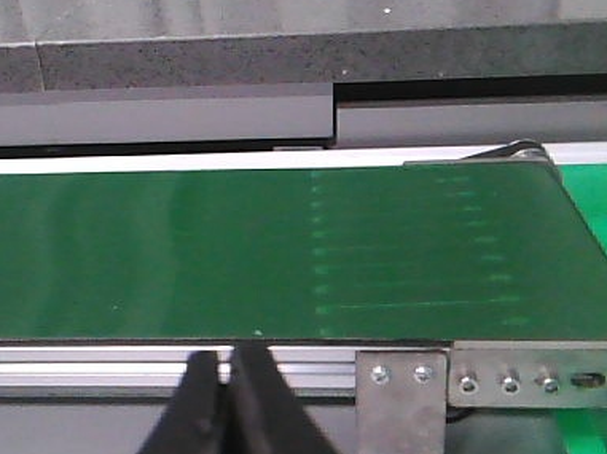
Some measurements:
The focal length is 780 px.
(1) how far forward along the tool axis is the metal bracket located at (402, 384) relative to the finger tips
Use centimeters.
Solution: 15.6 cm
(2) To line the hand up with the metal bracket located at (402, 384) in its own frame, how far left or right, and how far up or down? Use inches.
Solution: Right: 2.5 in; down: 4.0 in
